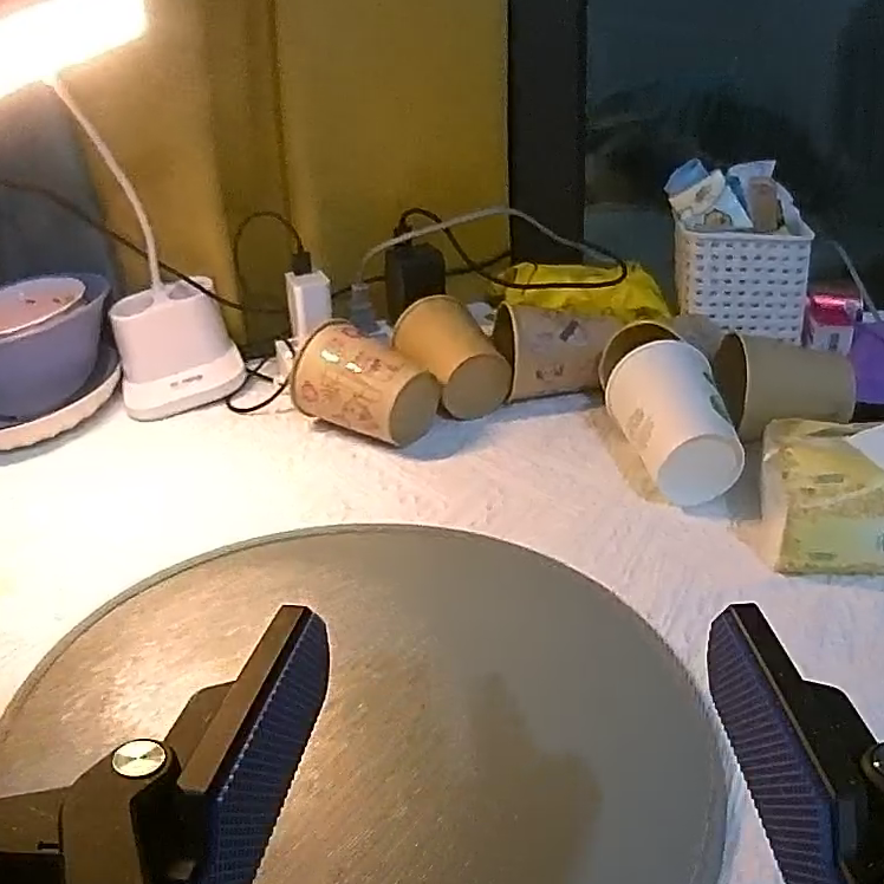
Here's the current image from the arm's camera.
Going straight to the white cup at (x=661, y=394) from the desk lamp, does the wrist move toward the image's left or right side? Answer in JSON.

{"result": "right"}

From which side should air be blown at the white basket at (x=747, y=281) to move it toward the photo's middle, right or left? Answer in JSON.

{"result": "right"}

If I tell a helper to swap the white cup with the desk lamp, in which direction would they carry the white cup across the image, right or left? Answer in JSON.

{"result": "left"}

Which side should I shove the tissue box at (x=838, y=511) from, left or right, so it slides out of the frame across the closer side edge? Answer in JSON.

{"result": "left"}

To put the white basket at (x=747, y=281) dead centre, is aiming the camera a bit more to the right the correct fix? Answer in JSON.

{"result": "yes"}

